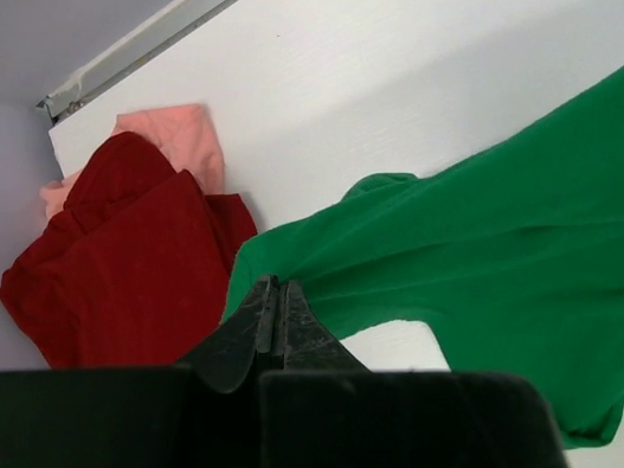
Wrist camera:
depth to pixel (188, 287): 39.1 cm
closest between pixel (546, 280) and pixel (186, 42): Pixel (546, 280)
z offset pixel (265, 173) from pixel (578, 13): 10.1 cm
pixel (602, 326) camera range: 32.1 cm
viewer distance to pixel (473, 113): 35.5 cm
